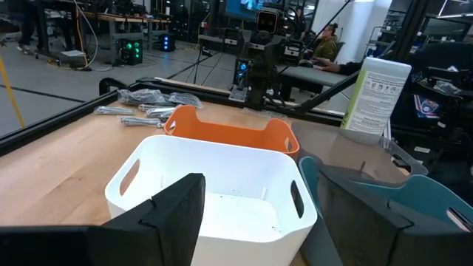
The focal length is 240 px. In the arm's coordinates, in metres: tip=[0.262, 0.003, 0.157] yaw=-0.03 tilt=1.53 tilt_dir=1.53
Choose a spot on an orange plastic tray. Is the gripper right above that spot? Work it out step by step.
Orange plastic tray: pixel (275, 139)
Where the gripper would land: below the picture
Error right in the picture ≈ 0.077 m
Error up in the picture ≈ 0.323 m
Picture right, in the arm's axes = (cos(yaw), sin(yaw)) = (cos(-0.03), sin(-0.03)) = (1.000, -0.030)
Picture up, in the arm's axes = (-sin(yaw), cos(yaw)) = (0.030, 1.000)
Move = error right × picture right + error up × picture up = 0.077 × (1.000, -0.030) + 0.323 × (0.030, 1.000) = (0.087, 0.321) m
New position = tip + move = (0.262, 0.003) + (0.087, 0.321) = (0.349, 0.324) m
Distance to move = √(0.087² + 0.321²) = 0.333 m
Lined up (within 0.02 m)? 0.333 ≥ 0.02, so no
